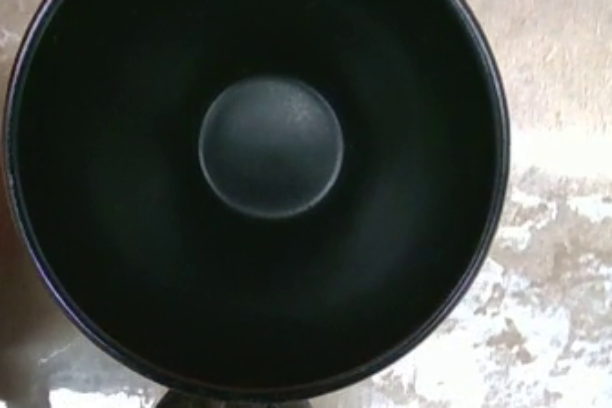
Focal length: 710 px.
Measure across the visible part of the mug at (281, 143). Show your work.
Physical size ≈ 6.7 cm
Edges: (4, 143), (507, 143)
Apparent size = 507 − 4 = 503 px
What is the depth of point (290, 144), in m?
0.142
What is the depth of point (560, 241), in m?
0.183
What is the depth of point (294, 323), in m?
0.118
